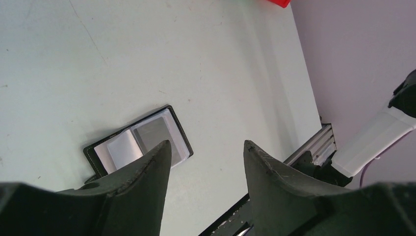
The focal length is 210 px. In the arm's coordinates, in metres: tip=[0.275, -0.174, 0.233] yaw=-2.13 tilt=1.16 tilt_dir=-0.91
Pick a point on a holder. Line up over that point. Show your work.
Holder: pixel (156, 133)
Where the gripper would land: (120, 148)
Offset right in the picture ≈ 0.054 m
Offset up in the picture ≈ 0.025 m
Picture right, in the arm's axes = (cos(yaw), sin(yaw)) = (cos(-2.13), sin(-2.13)) = (-0.531, -0.848)
Picture up, in the arm's axes = (-sin(yaw), cos(yaw)) = (0.848, -0.531)
Move = offset right · picture right + offset up · picture up = 0.054 · (-0.531, -0.848) + 0.025 · (0.848, -0.531) = (-0.007, -0.059) m
New position = tip + move = (0.275, -0.174) + (-0.007, -0.059) = (0.268, -0.233) m
Distance to move = √((-0.007)² + (-0.059)²) = 0.059 m
Lined up before moving (within 0.02 m)? 0.059 ≥ 0.02, so no
